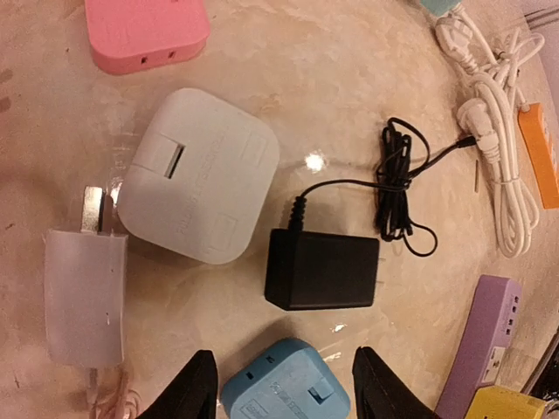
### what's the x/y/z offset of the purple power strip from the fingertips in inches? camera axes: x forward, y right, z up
(4.5, 7.0, -1.7)

